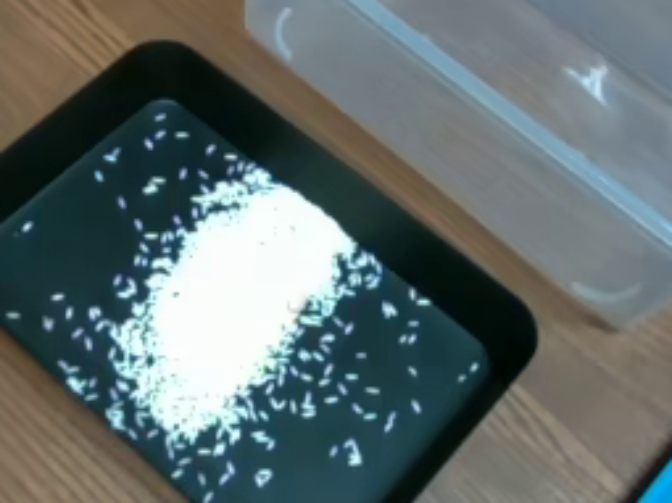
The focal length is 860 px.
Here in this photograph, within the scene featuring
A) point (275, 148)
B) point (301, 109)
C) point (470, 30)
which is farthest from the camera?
point (470, 30)

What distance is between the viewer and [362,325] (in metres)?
0.459

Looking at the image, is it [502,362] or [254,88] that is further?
[254,88]

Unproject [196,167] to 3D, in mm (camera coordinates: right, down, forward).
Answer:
(-81, -48, 489)

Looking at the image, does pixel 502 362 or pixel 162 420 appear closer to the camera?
pixel 162 420

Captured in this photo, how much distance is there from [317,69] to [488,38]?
12.2 cm

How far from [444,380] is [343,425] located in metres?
0.059

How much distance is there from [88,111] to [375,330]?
0.196 meters

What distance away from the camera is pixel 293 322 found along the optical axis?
17.82 inches

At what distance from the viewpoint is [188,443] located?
1.349 ft

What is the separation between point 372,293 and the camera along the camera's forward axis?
469 millimetres

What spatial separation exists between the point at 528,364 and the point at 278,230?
0.152 meters

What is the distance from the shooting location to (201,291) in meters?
0.452

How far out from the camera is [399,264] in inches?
18.65

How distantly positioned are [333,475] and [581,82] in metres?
0.297

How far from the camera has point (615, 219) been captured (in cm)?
42.3

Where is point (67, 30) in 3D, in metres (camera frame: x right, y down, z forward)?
(-0.166, -0.136, 0.524)

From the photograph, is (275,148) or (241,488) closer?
(241,488)

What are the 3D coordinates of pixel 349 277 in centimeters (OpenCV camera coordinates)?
(0.6, 1.5, 47.1)

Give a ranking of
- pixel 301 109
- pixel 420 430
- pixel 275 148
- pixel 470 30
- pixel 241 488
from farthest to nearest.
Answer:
pixel 470 30 > pixel 301 109 > pixel 275 148 > pixel 420 430 > pixel 241 488

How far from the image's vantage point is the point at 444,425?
440mm

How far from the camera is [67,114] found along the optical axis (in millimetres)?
451

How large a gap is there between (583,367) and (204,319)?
7.98 inches
